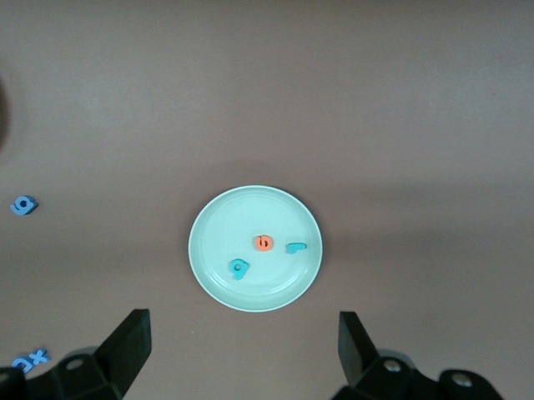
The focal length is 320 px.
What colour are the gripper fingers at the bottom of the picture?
The gripper fingers are black.
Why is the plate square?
It isn't square; it's round.
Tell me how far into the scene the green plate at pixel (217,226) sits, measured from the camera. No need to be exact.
0.49 m
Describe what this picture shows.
A round plate holding a few small letter-like pieces sits on a plain greyish surface, with more small pieces to the left and dark gripper fingers at the bottom.
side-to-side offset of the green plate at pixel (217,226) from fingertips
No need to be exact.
left: 0.06 m
